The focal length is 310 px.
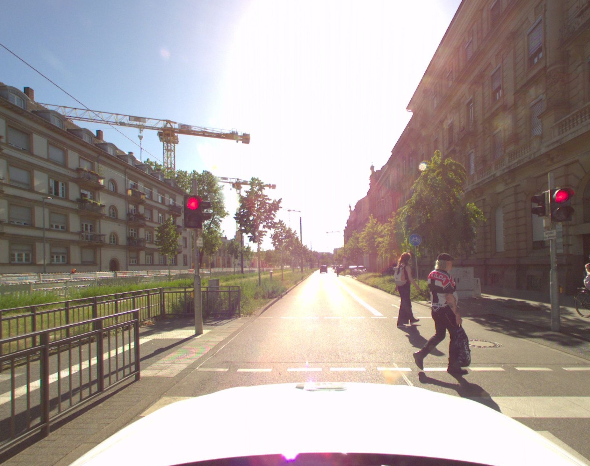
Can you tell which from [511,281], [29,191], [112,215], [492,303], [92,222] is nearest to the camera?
[492,303]

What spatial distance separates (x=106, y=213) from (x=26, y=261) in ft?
35.8

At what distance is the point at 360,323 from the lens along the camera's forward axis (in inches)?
315

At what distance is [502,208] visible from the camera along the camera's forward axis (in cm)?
1778

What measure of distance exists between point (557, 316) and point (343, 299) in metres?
8.17

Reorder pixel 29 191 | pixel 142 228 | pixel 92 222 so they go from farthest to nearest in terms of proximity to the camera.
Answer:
pixel 142 228 > pixel 92 222 > pixel 29 191

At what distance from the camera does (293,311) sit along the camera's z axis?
34.9 ft

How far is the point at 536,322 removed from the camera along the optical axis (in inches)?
291

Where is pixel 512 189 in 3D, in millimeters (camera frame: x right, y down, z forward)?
(11784, -2316, 16200)

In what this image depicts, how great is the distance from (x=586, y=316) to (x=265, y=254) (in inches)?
2790

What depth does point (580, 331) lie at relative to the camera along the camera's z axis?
615 centimetres

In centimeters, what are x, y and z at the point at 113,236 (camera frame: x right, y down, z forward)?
(-2179, 59, 3928)

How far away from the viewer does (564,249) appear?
12.4 metres

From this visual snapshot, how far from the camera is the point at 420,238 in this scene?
1484cm

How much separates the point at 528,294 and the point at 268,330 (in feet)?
41.4

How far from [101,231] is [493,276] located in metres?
39.1

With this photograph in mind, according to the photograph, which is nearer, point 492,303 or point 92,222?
point 492,303

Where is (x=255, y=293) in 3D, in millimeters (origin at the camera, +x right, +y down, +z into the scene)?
(-1847, 2908, 14903)

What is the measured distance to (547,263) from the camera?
13.6 m

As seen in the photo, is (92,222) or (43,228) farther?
(92,222)

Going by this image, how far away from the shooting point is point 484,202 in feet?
63.0

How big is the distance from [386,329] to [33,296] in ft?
51.2
